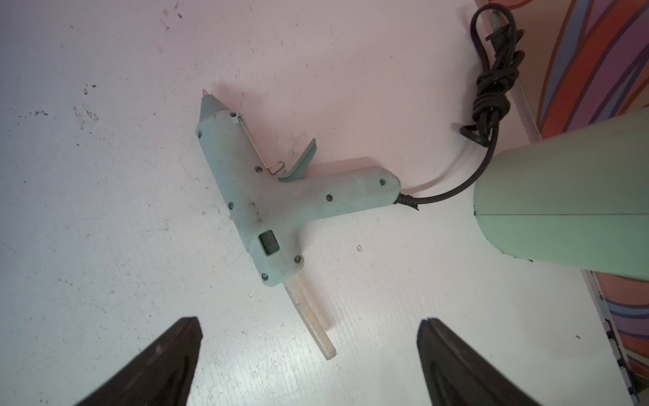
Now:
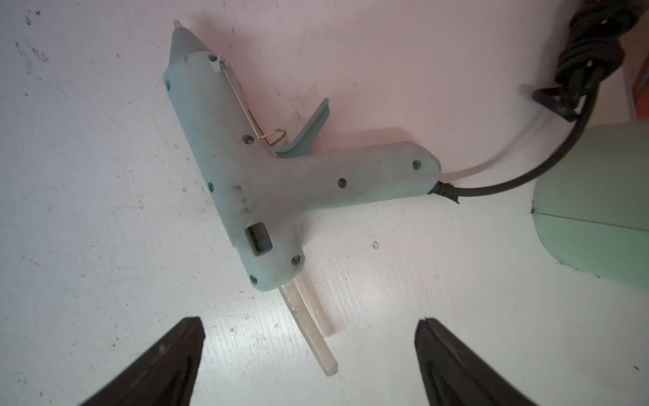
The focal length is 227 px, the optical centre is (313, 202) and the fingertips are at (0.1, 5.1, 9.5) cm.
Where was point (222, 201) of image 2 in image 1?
[240, 215]
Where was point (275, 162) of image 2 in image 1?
[278, 185]
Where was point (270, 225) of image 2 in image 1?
[277, 231]
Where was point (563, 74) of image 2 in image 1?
[475, 116]
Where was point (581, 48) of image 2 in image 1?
[483, 99]
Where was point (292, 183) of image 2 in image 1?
[292, 199]
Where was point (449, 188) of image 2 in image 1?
[409, 199]
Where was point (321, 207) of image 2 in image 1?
[315, 218]
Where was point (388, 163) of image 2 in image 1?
[362, 182]
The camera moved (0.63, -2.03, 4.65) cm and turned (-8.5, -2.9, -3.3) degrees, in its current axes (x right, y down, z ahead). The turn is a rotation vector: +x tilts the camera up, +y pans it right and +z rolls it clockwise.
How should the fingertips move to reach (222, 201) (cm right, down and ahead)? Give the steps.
Match in image 1: (240, 215)
Lens distortion: small
Without the rotation = (240, 215) rotated by (8.5, 2.9, 3.3) degrees = (253, 177)
Parallax in x = 253 − 222 = 31 px
Pixels from centre = 253 − 313 = -60 px
Depth = (focal length × move right − pixels from centre × move ahead) / parallax = (227 × 0.63 − (-60) × 4.65) / 31 = (143.01 − (-279)) / 31 = 422.01 / 31 = 13.6 cm
Right of the camera = (x − centre x) × depth / focal length = (222 − 313) × 13.6 / 227 = -5.5 cm
Down from the camera = (y − centre y) × depth / focal length = (201 − 202) × 13.6 / 227 = -0.1 cm
Offset = (right, down, depth) − fingertips = (-5.5, -0.1, 13.6) − (0.1, 5.1, 9.5) = (-5.6, -5.2, 4.1) cm
Between the fingers? no
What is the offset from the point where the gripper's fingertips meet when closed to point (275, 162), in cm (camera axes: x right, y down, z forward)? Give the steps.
Match in image 1: (278, 185)
Lens distortion: small
Without the rotation = (278, 185) rotated by (8.5, 2.9, 3.3) degrees = (291, 149)
Parallax in x = 291 − 275 = 16 px
Pixels from centre = 291 − 313 = -22 px
Depth = (focal length × move right − pixels from centre × move ahead) / parallax = (227 × 0.63 − (-22) × 4.65) / 16 = (143.01 − (-102.3)) / 16 = 245.31 / 16 = 15.3 cm
Right of the camera ≈ -2.6 cm
Down from the camera ≈ -2.5 cm
Offset = (right, down, depth) − fingertips = (-2.6, -2.5, 15.3) − (0.1, 5.1, 9.5) = (-2.7, -7.6, 5.8) cm
Between the fingers? no
